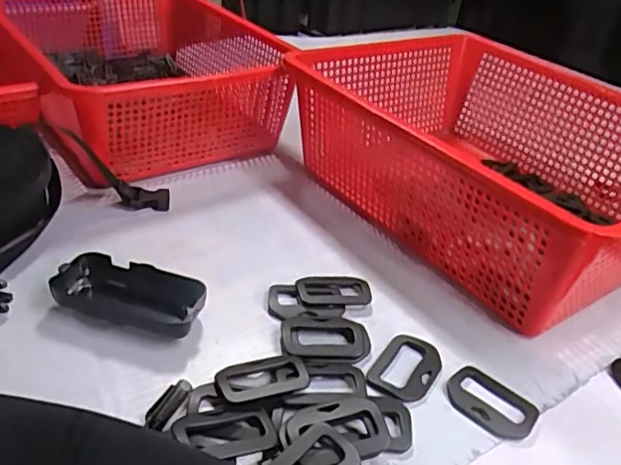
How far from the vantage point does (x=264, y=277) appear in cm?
49.1

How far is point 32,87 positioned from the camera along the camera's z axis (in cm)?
50.4

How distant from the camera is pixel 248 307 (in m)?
0.457

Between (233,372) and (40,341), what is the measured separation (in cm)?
14.2

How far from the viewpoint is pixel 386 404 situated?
0.391 meters

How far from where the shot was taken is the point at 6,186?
1.465 feet

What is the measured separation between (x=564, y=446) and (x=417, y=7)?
1095 millimetres

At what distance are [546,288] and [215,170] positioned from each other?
0.370 meters

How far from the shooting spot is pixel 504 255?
45.7 cm

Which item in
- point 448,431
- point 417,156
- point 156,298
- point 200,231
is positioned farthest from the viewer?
point 200,231

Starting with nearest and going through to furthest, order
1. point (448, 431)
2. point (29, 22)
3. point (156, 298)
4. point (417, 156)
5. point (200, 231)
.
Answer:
1. point (448, 431)
2. point (156, 298)
3. point (417, 156)
4. point (200, 231)
5. point (29, 22)

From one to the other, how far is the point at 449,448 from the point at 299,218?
0.279 metres

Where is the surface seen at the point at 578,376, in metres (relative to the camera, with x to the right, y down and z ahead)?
(0.205, 0.110, 0.445)

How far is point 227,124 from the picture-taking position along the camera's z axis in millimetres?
630

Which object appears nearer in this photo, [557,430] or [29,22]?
[557,430]

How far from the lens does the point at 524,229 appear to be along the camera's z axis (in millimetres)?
428

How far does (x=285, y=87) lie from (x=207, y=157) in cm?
11.5

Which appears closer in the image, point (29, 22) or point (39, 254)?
point (39, 254)

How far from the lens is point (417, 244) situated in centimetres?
54.0

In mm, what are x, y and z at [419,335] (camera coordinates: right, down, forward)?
(86, 81, 457)

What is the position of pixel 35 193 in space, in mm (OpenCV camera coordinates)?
(-219, -31, 464)

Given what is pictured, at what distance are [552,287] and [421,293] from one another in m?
0.112

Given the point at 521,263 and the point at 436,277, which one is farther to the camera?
the point at 436,277
